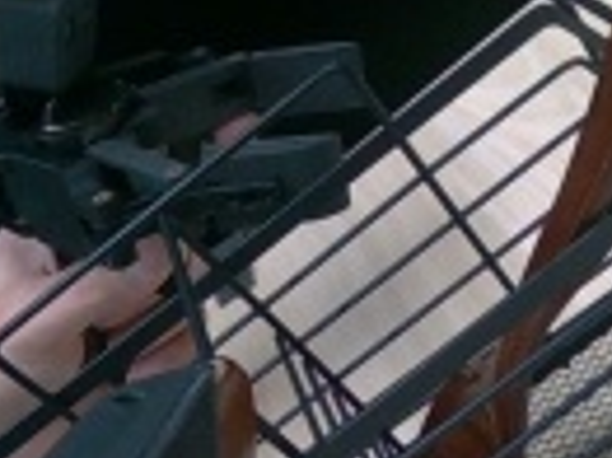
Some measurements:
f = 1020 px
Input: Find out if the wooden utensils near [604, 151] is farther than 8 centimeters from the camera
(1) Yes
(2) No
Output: (1) Yes
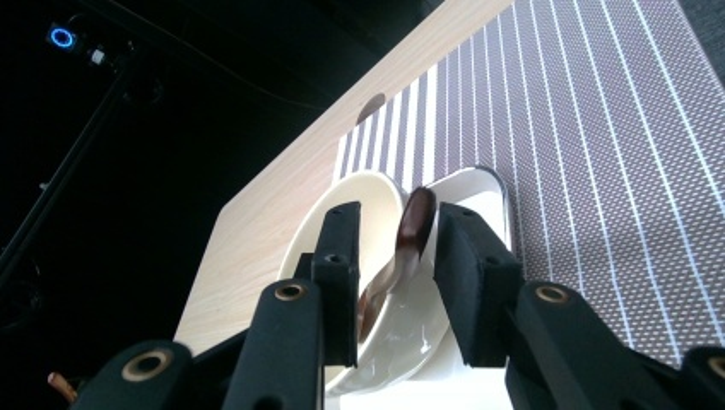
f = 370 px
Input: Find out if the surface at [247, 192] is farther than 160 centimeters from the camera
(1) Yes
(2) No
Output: (2) No
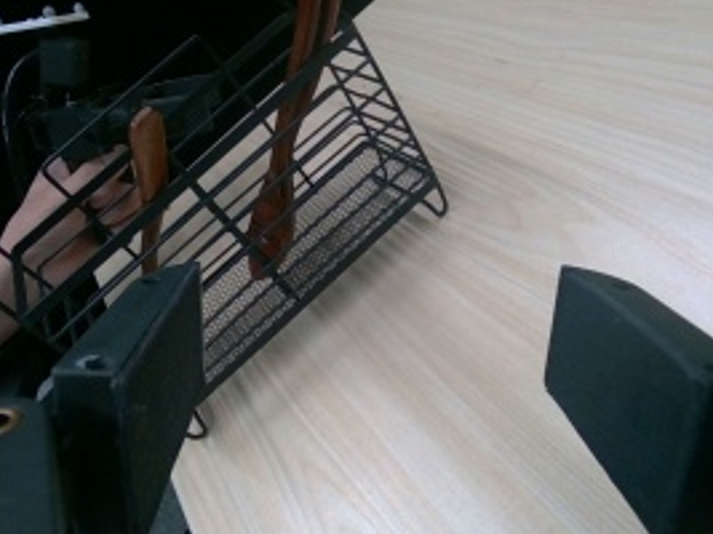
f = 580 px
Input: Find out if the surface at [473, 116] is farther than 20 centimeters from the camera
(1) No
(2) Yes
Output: (2) Yes
